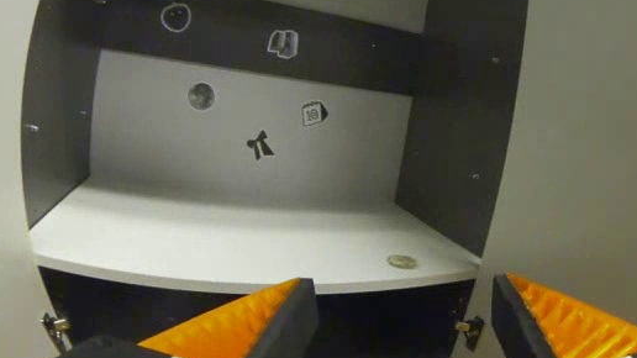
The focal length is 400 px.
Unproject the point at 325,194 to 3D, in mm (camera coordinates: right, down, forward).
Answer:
(10, 29, 657)

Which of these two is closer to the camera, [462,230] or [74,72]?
[74,72]

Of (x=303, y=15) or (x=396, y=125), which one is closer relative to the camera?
(x=303, y=15)

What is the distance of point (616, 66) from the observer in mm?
251

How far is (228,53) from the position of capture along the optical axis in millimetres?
546

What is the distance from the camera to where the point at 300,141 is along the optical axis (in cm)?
61.6

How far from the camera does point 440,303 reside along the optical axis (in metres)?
0.528

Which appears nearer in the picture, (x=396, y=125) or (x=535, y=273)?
(x=535, y=273)

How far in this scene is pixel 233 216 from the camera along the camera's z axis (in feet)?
1.738

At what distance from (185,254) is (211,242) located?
0.045m

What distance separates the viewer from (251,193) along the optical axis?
0.626m

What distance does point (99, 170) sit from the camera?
0.557 metres

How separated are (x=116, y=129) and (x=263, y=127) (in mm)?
232

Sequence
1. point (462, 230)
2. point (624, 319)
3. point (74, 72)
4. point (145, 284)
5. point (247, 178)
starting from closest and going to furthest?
1. point (624, 319)
2. point (145, 284)
3. point (74, 72)
4. point (462, 230)
5. point (247, 178)

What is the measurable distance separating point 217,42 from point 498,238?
479 millimetres

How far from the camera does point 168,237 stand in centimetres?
42.7

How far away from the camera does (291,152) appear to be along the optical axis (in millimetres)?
619

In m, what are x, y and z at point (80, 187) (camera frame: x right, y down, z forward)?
(-0.342, 0.033, 0.497)

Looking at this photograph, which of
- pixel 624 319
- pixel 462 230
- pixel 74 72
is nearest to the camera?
pixel 624 319

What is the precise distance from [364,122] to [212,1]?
1.058ft

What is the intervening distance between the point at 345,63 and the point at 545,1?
331 mm

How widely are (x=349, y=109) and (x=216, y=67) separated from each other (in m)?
0.222

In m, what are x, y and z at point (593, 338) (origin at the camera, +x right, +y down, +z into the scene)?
(0.076, 0.061, 0.090)
